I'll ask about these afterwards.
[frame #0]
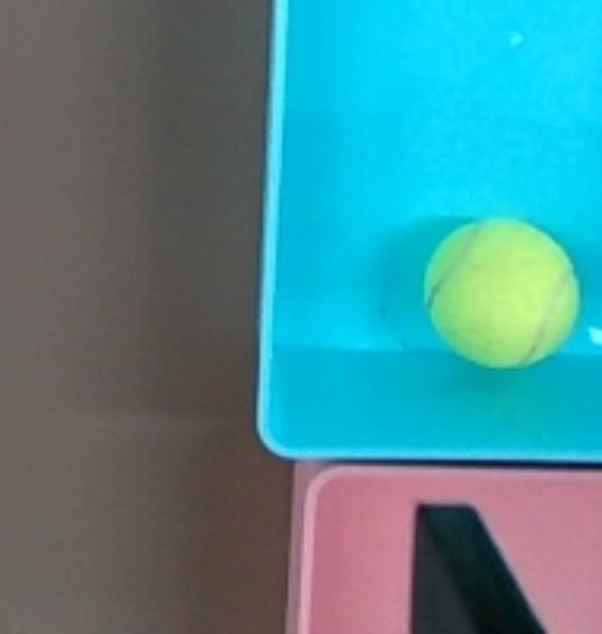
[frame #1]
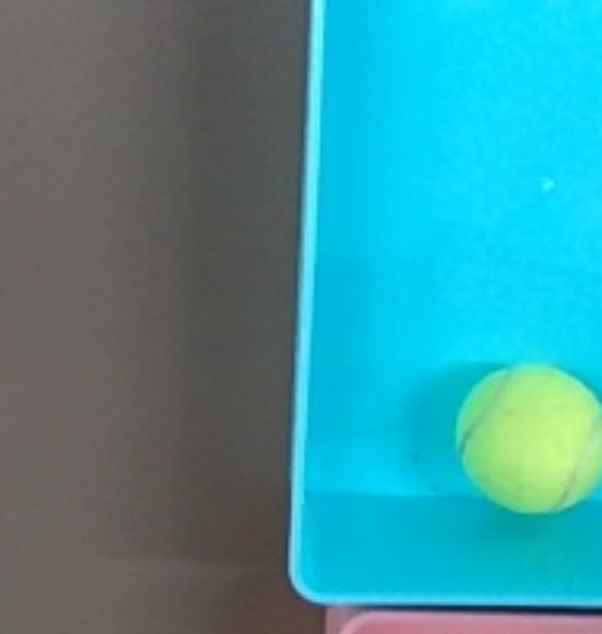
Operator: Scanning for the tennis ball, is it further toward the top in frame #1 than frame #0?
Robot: no
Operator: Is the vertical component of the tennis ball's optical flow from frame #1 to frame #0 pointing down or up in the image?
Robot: up
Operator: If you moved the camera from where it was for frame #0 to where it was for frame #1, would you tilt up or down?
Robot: up
